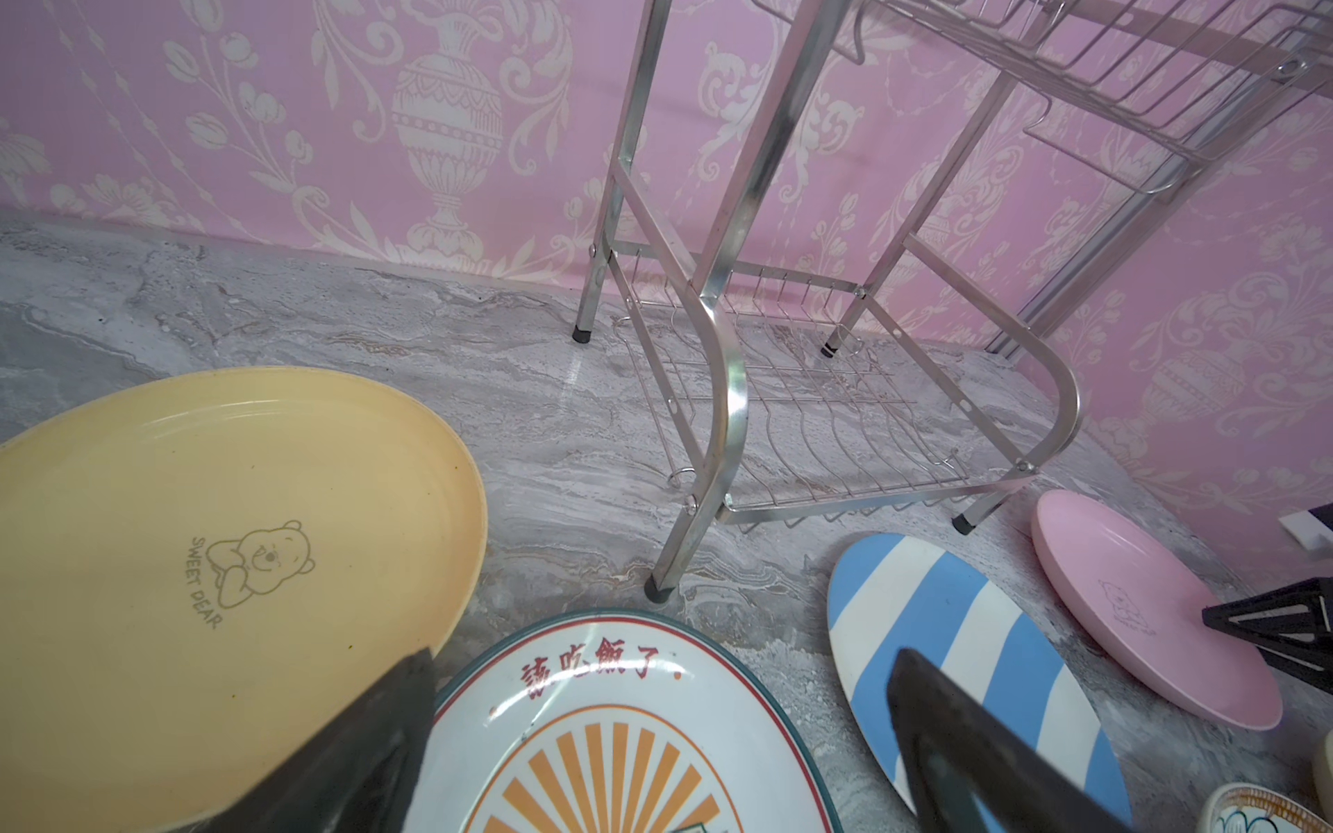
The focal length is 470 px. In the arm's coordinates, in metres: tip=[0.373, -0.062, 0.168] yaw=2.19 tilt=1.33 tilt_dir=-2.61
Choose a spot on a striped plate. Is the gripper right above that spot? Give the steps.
Striped plate: pixel (909, 597)
Where the gripper would land: (531, 831)
Gap right in the picture ≈ 0.253 m
Gap up in the picture ≈ 0.135 m
Picture right, in the arm's axes = (cos(yaw), sin(yaw)) = (cos(2.19), sin(2.19)) = (-0.580, 0.814)
Picture up, in the arm's axes = (-sin(yaw), cos(yaw)) = (-0.814, -0.580)
Move = gap right * picture right + gap up * picture up = 0.253 * (-0.580, 0.814) + 0.135 * (-0.814, -0.580) = (-0.257, 0.128) m
Target = tip + move = (0.373, -0.062) + (-0.257, 0.128) = (0.116, 0.066) m
Length of the move = sqrt((-0.257)^2 + 0.128^2) = 0.287 m
Lined up (within 0.02 m)? 0.287 >= 0.02, so no
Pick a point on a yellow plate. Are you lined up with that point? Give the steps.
Yellow plate: pixel (243, 522)
Where the gripper would land: (531, 831)
Gap right in the picture ≈ -0.160 m
Gap up in the picture ≈ 0.103 m
Picture right, in the arm's axes = (cos(yaw), sin(yaw)) = (cos(2.19), sin(2.19)) = (-0.580, 0.814)
Picture up, in the arm's axes = (-sin(yaw), cos(yaw)) = (-0.814, -0.580)
Move = gap right * picture right + gap up * picture up = -0.160 * (-0.580, 0.814) + 0.103 * (-0.814, -0.580) = (0.009, -0.190) m
Target = tip + move = (0.373, -0.062) + (0.009, -0.190) = (0.382, -0.252) m
Length of the move = sqrt(0.009^2 + (-0.190)^2) = 0.190 m
Lined up (within 0.02 m)? 0.190 >= 0.02, so no
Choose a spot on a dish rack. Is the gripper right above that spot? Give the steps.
Dish rack: pixel (858, 438)
Where the gripper would land: (531, 831)
Gap right in the picture ≈ 0.270 m
Gap up in the picture ≈ 0.295 m
Picture right, in the arm's axes = (cos(yaw), sin(yaw)) = (cos(2.19), sin(2.19)) = (-0.580, 0.814)
Picture up, in the arm's axes = (-sin(yaw), cos(yaw)) = (-0.814, -0.580)
Move = gap right * picture right + gap up * picture up = 0.270 * (-0.580, 0.814) + 0.295 * (-0.814, -0.580) = (-0.397, 0.049) m
Target = tip + move = (0.373, -0.062) + (-0.397, 0.049) = (-0.024, -0.013) m
Length of the move = sqrt((-0.397)^2 + 0.049^2) = 0.400 m
Lined up (within 0.02 m)? 0.400 >= 0.02, so no
